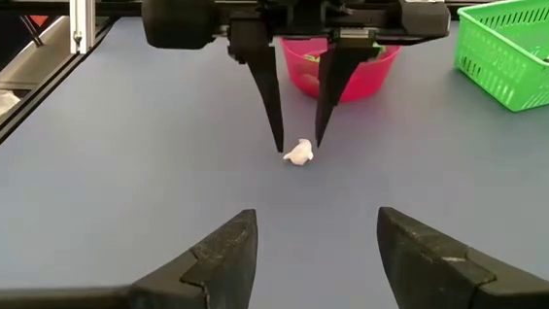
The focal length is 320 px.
Input: How far would my fingertips travel in a straight line to get to the pink bowl at 368,77 in cm? Just the number.
Output: 21.6
